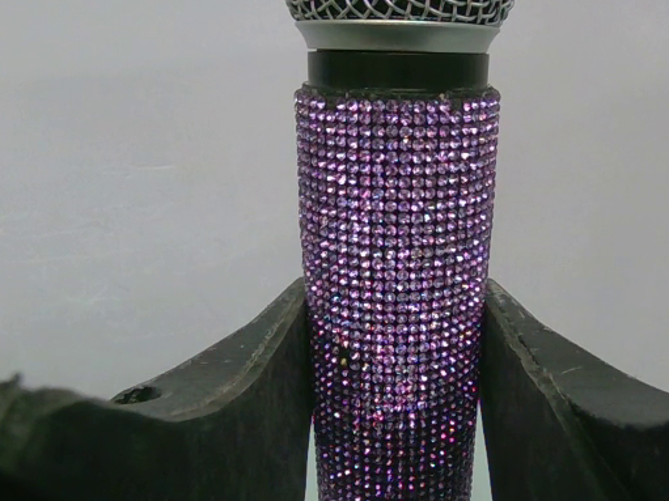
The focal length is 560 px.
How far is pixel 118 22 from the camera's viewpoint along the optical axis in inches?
22.43

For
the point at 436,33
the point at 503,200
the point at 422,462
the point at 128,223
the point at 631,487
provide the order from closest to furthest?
1. the point at 631,487
2. the point at 436,33
3. the point at 422,462
4. the point at 128,223
5. the point at 503,200

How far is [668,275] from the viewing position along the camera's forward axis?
1.850ft

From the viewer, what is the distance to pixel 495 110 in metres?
0.102

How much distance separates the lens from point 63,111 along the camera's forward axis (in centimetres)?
56.7

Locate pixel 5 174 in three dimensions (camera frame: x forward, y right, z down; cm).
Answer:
(55.5, -30.3, -7.1)

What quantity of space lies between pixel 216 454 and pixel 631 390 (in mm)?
54

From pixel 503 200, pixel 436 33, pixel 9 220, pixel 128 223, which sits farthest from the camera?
pixel 503 200

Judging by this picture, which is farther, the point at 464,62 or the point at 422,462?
the point at 422,462

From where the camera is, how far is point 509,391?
9.7 cm

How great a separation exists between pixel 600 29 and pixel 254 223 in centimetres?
46.6

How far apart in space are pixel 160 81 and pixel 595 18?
0.462 meters

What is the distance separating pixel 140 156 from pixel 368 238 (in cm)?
57.4

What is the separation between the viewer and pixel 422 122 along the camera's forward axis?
0.310 ft

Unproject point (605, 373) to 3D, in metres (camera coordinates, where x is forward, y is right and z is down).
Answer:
(0.081, 0.041, 0.019)

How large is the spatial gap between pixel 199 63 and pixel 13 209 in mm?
237

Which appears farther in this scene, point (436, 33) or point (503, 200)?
point (503, 200)

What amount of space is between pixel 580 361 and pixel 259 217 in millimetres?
675

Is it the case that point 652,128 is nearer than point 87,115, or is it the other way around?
point 652,128

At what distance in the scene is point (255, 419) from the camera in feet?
0.271

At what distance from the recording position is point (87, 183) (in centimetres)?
60.2

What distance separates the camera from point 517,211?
27.14 inches

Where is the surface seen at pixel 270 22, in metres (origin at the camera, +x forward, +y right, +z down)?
(0.670, -0.075, -0.271)
